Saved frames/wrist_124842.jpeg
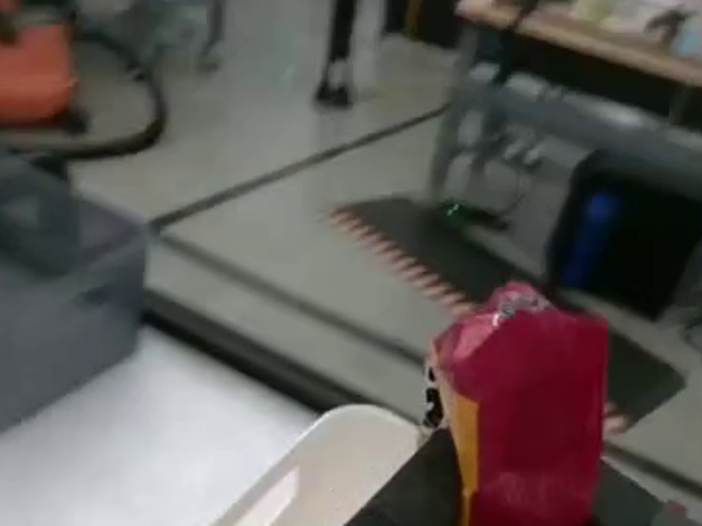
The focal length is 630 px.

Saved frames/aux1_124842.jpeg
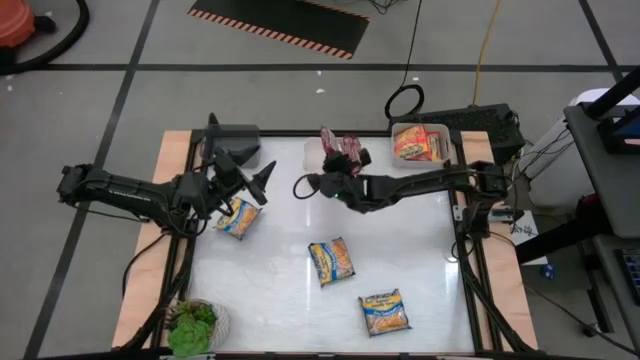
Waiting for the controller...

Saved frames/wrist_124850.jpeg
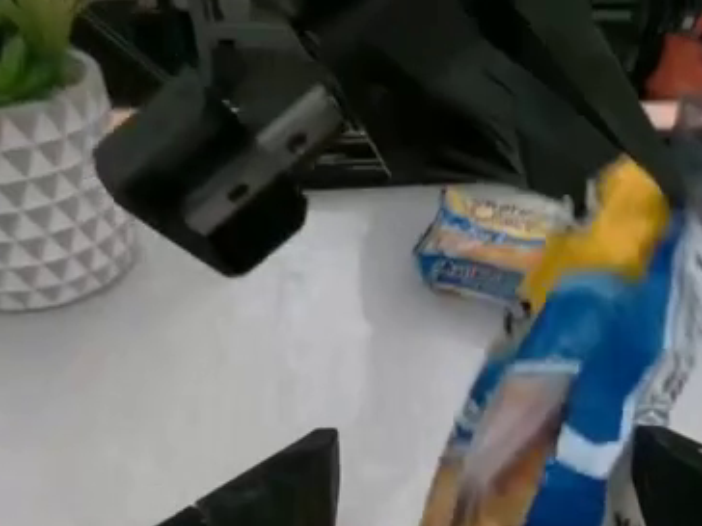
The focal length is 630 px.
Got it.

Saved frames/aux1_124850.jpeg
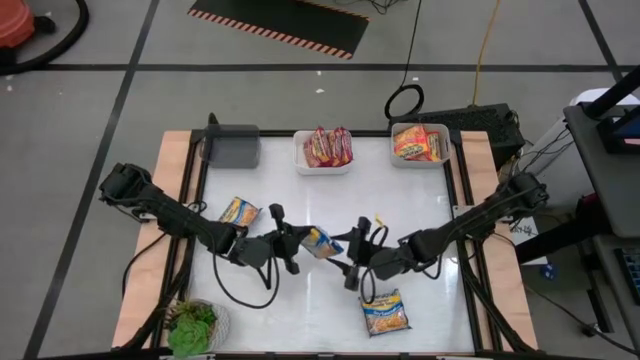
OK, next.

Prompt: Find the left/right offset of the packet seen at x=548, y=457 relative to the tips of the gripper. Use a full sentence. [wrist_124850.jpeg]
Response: In the left-right direction, the packet seen at x=548, y=457 is displaced from the claw by 10 mm to the right.

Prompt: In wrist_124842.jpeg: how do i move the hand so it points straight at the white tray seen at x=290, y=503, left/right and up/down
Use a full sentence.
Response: Lining up the fingers on the white tray seen at x=290, y=503 means moving them 69 mm to the left and 105 mm down.

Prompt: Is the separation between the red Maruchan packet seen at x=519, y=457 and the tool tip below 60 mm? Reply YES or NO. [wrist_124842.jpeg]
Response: YES

